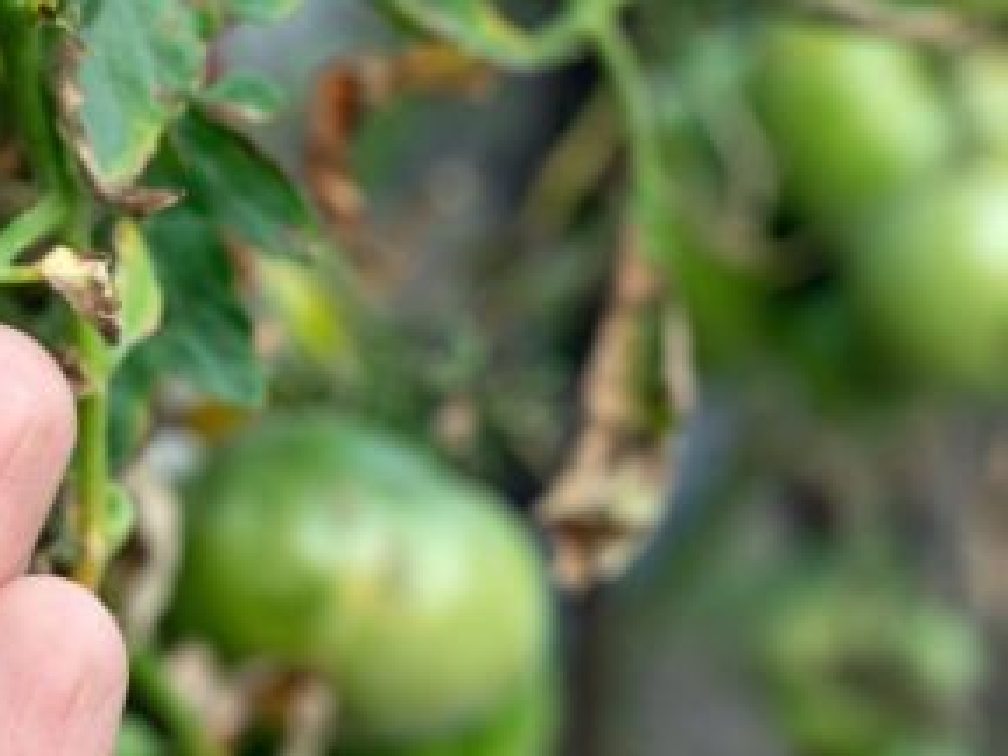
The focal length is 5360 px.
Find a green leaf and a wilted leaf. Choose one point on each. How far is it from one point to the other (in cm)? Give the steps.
Green leaf: pixel (201, 313), depth ≈ 69.2 cm
Wilted leaf: pixel (621, 432), depth ≈ 82.1 cm
Gap in the image plane ≈ 7.4 cm
Depth gap = 82.1 - 69.2 = 12.9 cm
Total distance = sqrt(gap in the image plane^2 + depth gap^2) = sqrt(7.4^2 + 12.9^2) = 14.9 cm
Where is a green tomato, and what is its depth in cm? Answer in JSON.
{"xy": [845, 117], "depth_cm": 124.2}
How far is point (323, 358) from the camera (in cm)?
102.0
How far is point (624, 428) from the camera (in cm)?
82.1
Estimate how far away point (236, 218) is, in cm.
68.4
